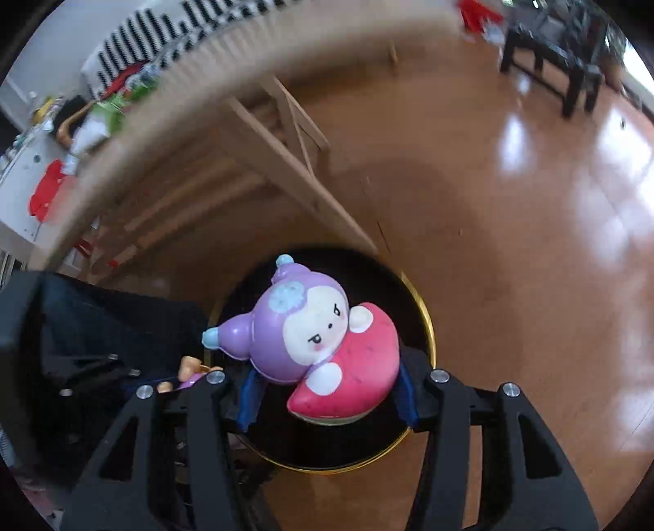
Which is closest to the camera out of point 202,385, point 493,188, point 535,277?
point 202,385

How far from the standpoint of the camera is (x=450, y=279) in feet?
1.614

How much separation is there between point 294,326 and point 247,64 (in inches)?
8.73

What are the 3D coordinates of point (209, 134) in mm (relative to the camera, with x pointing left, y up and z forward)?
(130, 147, 225)

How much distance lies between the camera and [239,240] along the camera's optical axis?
0.679 m

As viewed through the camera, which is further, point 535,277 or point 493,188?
point 493,188

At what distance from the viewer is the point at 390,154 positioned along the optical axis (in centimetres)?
65.1

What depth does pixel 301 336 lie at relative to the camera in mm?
81

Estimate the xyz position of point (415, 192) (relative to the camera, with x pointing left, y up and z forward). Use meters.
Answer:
(-0.219, 0.191, 0.587)

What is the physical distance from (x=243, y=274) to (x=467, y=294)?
0.438m

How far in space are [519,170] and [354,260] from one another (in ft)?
2.164

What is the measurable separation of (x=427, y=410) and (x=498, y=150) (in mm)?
823

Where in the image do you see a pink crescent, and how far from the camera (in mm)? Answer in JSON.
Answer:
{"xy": [361, 371], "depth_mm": 81}

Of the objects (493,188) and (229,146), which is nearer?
(229,146)

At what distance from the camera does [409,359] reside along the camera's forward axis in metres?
0.092

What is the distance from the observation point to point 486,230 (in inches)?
19.92

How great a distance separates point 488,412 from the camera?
0.061m

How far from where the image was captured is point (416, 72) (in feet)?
2.719
